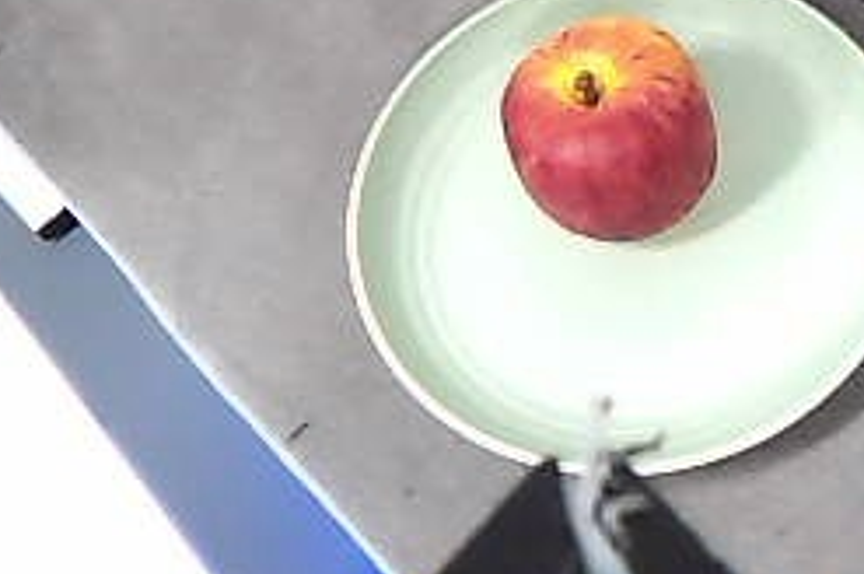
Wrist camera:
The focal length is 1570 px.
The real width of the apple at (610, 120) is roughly 67 millimeters.
